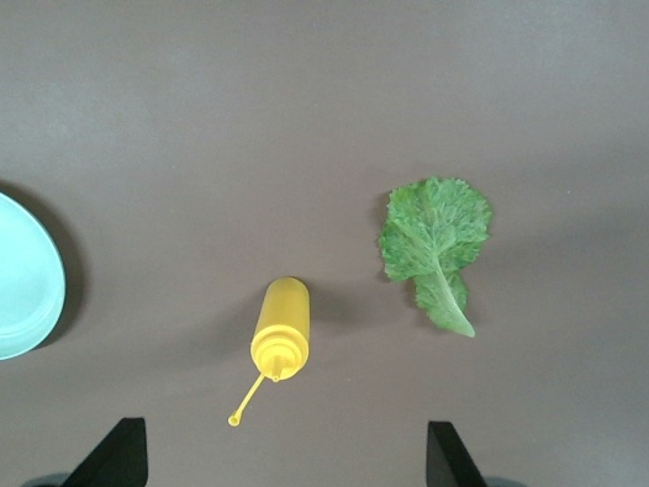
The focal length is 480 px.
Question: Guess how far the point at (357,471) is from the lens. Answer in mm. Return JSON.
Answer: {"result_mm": 585}

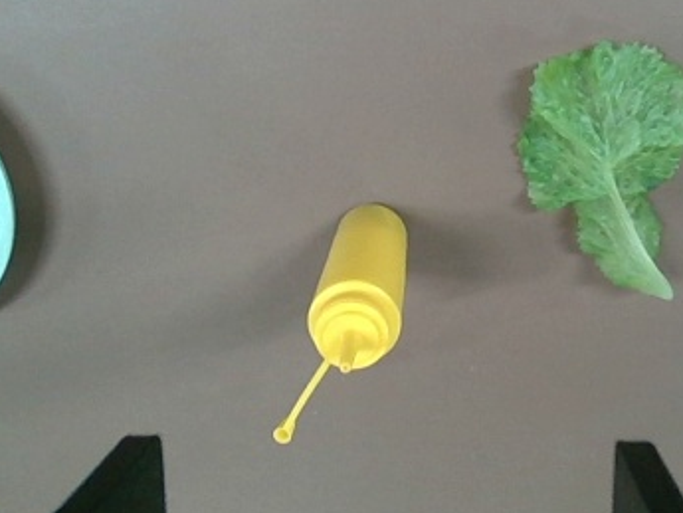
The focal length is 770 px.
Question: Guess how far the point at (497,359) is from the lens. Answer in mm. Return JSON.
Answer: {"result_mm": 556}

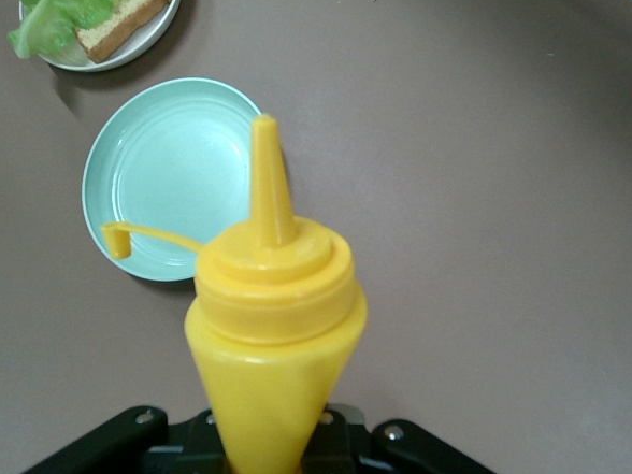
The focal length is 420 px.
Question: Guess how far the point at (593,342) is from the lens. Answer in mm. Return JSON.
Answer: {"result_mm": 315}

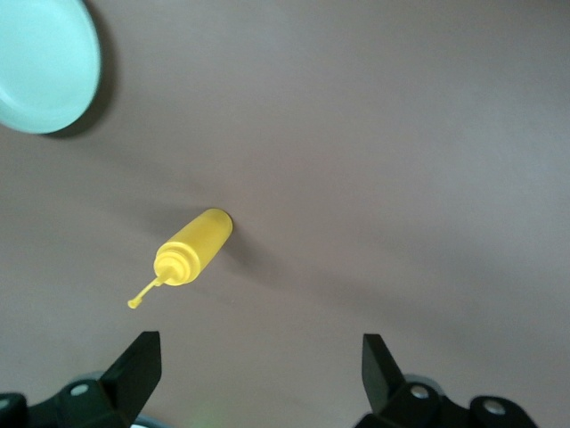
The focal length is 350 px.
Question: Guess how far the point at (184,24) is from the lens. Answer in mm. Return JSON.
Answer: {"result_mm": 414}

